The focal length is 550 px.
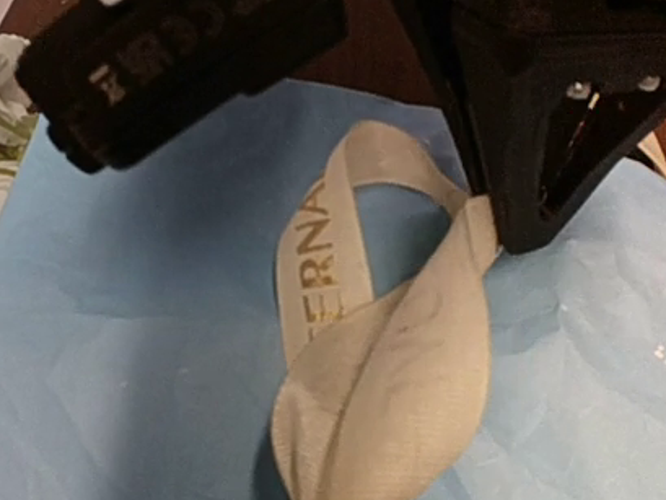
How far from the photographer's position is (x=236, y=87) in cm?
7.8

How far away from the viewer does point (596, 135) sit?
126mm

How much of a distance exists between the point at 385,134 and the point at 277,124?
54mm

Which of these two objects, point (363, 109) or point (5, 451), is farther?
point (363, 109)

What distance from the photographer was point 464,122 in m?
0.130

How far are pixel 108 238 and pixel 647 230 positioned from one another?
0.549ft

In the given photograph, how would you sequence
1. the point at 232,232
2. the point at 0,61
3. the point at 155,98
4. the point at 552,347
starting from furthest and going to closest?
1. the point at 0,61
2. the point at 232,232
3. the point at 552,347
4. the point at 155,98

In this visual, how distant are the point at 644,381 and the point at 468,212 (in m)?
0.071

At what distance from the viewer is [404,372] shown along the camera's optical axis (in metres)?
0.109

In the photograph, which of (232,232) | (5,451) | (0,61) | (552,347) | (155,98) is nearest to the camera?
(155,98)

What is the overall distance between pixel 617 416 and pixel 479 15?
0.113 m

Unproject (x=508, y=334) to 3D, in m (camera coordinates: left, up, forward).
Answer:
(-0.051, -0.024, 0.153)

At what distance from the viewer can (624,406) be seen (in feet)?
0.444

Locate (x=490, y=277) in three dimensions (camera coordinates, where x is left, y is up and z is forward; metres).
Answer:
(-0.048, -0.008, 0.161)

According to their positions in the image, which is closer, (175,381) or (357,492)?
(357,492)

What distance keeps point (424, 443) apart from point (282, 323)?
0.208 ft

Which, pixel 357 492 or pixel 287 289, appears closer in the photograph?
pixel 357 492

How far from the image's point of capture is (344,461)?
0.095 m

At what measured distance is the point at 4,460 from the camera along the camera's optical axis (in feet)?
0.394

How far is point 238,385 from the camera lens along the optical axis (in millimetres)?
143

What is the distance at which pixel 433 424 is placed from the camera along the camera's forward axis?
0.326 feet

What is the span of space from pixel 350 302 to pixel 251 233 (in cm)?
4.7

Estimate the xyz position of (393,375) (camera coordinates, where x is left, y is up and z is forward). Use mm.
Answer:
(-12, -25, 109)
